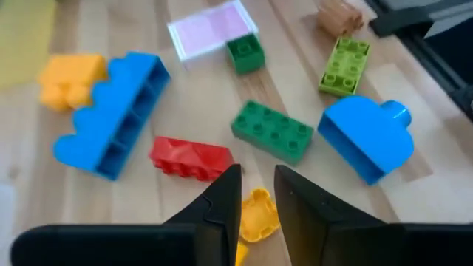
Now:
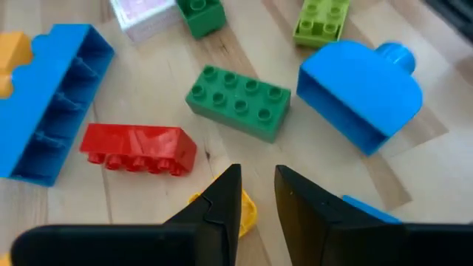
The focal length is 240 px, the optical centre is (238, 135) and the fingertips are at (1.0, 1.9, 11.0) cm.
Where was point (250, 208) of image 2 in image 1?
[275, 216]
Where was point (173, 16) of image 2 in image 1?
[221, 54]
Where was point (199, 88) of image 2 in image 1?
[243, 118]
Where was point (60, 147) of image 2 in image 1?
[125, 151]
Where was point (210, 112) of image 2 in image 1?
[250, 138]
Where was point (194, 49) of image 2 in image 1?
[236, 82]
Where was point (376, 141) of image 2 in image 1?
[377, 175]
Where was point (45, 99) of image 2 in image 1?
[121, 113]
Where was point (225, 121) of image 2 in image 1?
[262, 146]
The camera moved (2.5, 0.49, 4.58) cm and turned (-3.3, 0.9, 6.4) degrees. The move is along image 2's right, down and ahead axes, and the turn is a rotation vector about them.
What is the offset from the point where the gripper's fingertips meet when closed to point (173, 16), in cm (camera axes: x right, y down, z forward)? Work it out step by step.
In image 1: (221, 54)
Lens distortion: small
Without the rotation = (221, 54) rotated by (3.3, -0.9, -6.4) degrees = (207, 41)
Disparity in x = 207 - 173 = 34 px
Pixels from centre = 207 - 238 = -31 px
Depth = (focal length * move right - pixels from centre * move ahead) / disparity = (240 * 2.5 - (-31) * 4.58) / 34 = (600 - (-141.98)) / 34 = 741.98 / 34 = 21.8 cm
Right of the camera = (x - centre x) * depth / focal length = (173 - 238) * 21.8 / 240 = -5.9 cm
Down from the camera = (y - centre y) * depth / focal length = (16 - 135) * 21.8 / 240 = -10.8 cm
Offset = (right, down, depth) - fingertips = (-5.9, -10.8, 21.8) - (1.0, 1.9, 11.0) = (-6.9, -12.7, 10.8) cm
Between the fingers? no
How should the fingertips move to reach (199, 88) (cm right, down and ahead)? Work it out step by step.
In image 1: (243, 118)
Lens distortion: small
Without the rotation = (243, 118) rotated by (3.3, -0.9, -6.4) degrees = (237, 104)
Disparity in x = 237 - 199 = 38 px
Pixels from centre = 237 - 238 = -1 px
Depth = (focal length * move right - pixels from centre * move ahead) / disparity = (240 * 2.5 - (-1) * 4.58) / 38 = (600 - (-4.58)) / 38 = 604.58 / 38 = 15.9 cm
Right of the camera = (x - centre x) * depth / focal length = (199 - 238) * 15.9 / 240 = -2.6 cm
Down from the camera = (y - centre y) * depth / focal length = (88 - 135) * 15.9 / 240 = -3.1 cm
Offset = (right, down, depth) - fingertips = (-2.6, -3.1, 15.9) - (1.0, 1.9, 11.0) = (-3.6, -5.0, 4.9) cm
Between the fingers? no
